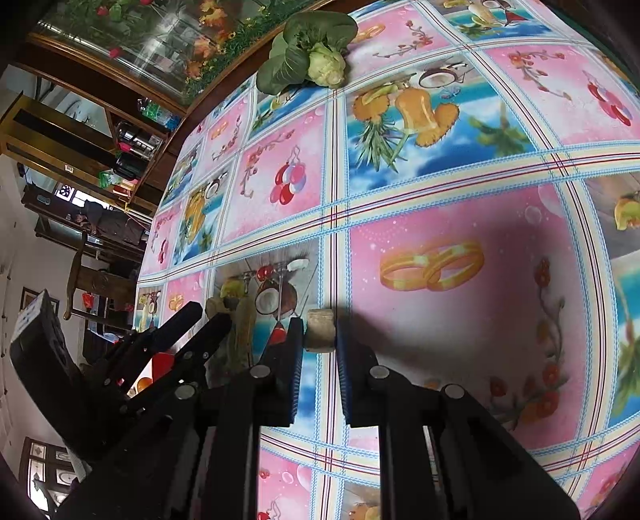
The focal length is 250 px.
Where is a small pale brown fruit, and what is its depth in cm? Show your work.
Pixel: (320, 329)
Endpoints: (319, 352), (322, 308)
Span in the image = √((322 - 319)² + (352 - 308)²) = 44 px
Actual span ≈ 2.3 cm
Depth = focal length · actual span / span in the image = 250 · 2.3 / 44 = 13.1 cm
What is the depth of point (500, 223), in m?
0.094
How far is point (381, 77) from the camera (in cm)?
17.3
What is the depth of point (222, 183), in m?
0.286
